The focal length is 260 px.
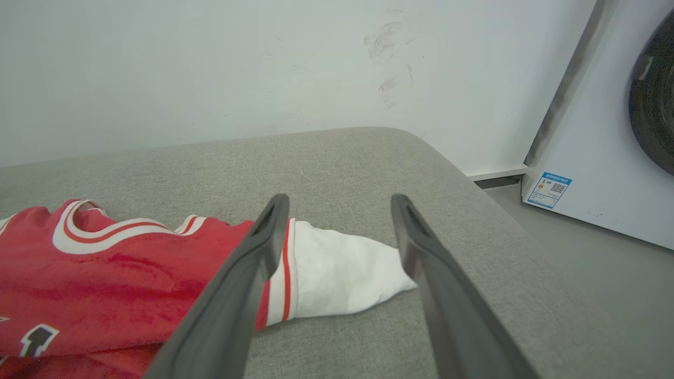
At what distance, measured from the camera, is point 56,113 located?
473 mm

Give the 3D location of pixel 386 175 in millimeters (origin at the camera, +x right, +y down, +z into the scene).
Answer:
(62, -14, 321)

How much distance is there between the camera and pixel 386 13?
1.687 feet

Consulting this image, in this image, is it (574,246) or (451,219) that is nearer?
(451,219)

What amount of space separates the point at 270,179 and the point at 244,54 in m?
0.333

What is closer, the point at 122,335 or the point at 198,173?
the point at 122,335

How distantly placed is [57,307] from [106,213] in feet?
0.443

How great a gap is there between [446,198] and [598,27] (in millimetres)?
747

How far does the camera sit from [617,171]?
0.641 metres

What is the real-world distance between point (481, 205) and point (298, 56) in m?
0.441

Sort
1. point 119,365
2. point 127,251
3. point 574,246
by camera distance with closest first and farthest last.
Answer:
point 119,365 < point 127,251 < point 574,246

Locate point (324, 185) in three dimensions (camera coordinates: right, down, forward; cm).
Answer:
(-1.4, -0.1, 29.7)

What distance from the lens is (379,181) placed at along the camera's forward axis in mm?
309

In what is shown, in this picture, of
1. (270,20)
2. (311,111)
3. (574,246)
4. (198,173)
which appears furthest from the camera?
(574,246)

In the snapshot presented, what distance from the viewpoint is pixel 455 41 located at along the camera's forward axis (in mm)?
579

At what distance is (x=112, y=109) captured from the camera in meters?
0.493

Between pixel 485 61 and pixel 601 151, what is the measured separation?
0.389 metres

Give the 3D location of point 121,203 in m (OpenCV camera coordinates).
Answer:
(-0.224, 0.018, 0.261)

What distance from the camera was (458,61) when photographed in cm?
60.6

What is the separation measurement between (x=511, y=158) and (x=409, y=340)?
0.865 meters

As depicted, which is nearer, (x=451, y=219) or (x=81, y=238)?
(x=81, y=238)

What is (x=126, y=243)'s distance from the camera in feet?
0.531

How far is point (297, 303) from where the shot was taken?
6.68 inches
